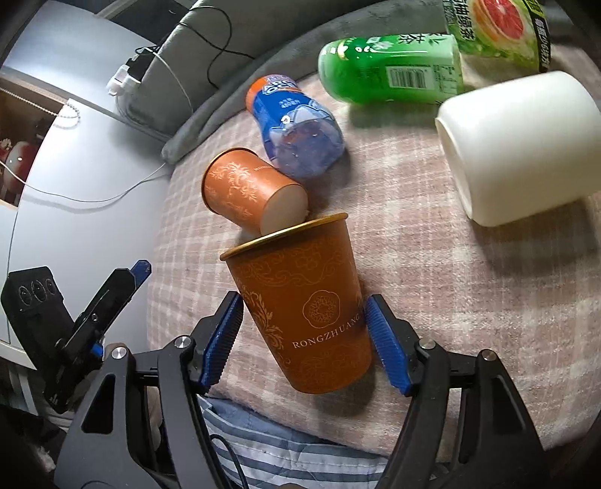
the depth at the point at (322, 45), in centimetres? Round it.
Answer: 21 cm
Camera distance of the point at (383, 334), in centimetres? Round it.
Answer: 9 cm
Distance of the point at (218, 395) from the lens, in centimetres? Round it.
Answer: 20 cm
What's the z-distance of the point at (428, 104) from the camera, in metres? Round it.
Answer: 0.15 m
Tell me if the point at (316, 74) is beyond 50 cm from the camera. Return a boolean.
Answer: false
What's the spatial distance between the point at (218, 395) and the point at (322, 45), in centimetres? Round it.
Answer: 43 cm
